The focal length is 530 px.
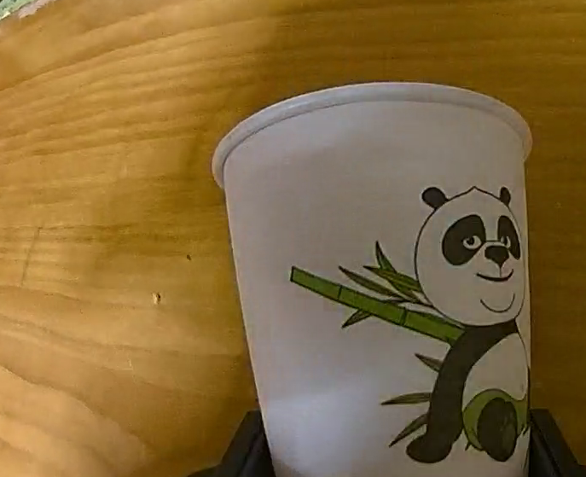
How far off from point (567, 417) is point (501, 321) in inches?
2.38

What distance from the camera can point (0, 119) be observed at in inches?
13.63

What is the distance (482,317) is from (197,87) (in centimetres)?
19.2

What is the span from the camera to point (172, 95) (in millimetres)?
245

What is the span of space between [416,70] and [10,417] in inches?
9.61

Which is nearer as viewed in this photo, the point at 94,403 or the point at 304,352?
the point at 304,352

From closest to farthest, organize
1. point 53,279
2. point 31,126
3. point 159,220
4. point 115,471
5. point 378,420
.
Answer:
point 378,420 → point 115,471 → point 159,220 → point 53,279 → point 31,126

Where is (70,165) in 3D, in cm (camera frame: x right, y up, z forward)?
(-12.3, 4.1, 26.8)

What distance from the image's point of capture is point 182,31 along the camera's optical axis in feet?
0.871

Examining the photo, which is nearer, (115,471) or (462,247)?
(462,247)

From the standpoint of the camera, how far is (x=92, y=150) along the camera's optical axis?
0.860 feet

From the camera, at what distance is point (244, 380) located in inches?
6.75

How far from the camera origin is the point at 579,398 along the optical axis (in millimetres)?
121

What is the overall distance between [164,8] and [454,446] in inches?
11.30

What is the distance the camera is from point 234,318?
18.2 cm

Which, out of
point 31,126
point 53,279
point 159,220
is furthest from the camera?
point 31,126

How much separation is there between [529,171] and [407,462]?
0.108 metres

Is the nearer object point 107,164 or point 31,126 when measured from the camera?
point 107,164

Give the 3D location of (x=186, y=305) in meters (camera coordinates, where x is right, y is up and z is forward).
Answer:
(-0.040, -0.024, 0.194)

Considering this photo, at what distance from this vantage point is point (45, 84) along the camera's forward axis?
32.5 centimetres

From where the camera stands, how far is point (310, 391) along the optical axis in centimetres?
8.8

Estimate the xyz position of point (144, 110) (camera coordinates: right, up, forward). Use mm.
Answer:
(-76, 64, 252)
